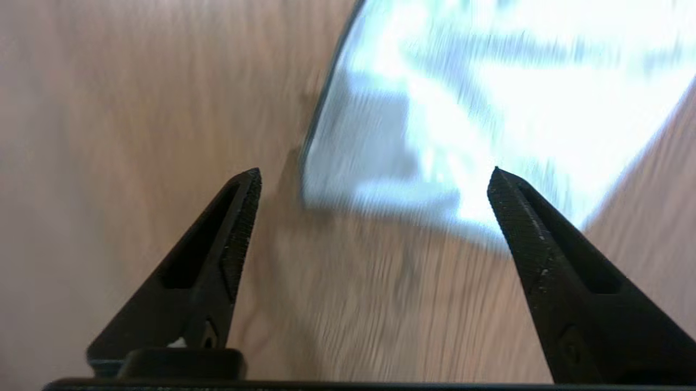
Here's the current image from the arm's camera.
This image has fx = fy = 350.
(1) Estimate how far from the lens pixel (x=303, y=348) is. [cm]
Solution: From the viewpoint of this photo, pixel (x=303, y=348) is 31.5cm away.
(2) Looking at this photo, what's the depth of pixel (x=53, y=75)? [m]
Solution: The estimated depth of pixel (x=53, y=75) from the camera is 0.225m.
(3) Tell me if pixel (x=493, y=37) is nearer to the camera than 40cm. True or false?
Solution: true
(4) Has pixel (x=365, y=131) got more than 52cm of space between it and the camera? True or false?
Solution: false
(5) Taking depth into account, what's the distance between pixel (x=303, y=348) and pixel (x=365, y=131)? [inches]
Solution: The segment joining pixel (x=303, y=348) and pixel (x=365, y=131) has a length of 8.2in.
